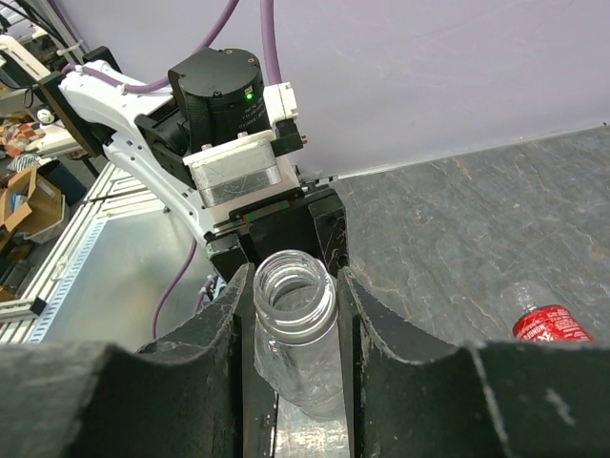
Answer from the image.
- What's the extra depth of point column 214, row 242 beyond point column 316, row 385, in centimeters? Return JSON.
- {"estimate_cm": 6.4}
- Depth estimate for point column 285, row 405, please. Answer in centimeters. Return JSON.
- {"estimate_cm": 47.5}
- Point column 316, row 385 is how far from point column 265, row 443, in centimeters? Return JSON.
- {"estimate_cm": 35.2}
